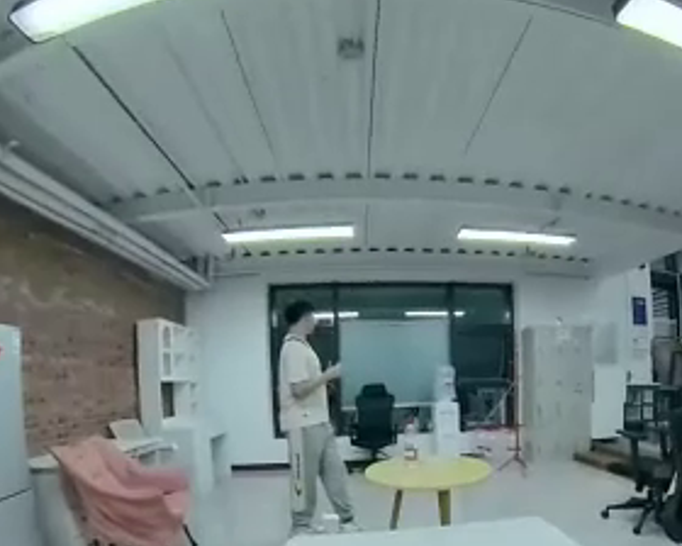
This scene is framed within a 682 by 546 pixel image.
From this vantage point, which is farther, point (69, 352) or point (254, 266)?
point (254, 266)

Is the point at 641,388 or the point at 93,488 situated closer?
the point at 93,488

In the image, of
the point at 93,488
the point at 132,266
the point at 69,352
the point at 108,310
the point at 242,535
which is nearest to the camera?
the point at 93,488

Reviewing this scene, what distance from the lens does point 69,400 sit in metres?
2.71

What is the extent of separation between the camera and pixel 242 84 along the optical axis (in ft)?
7.76

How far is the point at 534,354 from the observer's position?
14.445 ft

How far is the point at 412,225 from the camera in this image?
4449 mm

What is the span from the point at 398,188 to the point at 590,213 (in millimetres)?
1909

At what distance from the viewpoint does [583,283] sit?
16.734 feet

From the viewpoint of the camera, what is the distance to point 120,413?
11.091 feet

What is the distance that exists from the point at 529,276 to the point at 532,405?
6.440 feet

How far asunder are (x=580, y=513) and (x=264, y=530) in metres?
2.71

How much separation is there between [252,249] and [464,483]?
14.493 feet

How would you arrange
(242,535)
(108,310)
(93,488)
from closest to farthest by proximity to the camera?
1. (93,488)
2. (242,535)
3. (108,310)

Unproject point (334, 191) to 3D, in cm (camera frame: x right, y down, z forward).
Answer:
(-5.8, -72.0, 342.4)

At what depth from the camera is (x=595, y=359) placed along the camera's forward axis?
4669 millimetres

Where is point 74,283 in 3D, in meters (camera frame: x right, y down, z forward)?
(-2.350, -0.057, 3.080)

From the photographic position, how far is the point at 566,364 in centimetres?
432.0

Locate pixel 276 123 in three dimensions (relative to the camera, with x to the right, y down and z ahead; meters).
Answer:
(-0.460, -1.075, 2.760)

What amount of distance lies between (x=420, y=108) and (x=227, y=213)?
2265mm

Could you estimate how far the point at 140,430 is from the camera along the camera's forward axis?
3.48 meters

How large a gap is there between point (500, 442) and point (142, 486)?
4.13 meters

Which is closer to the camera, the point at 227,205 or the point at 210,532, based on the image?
the point at 210,532
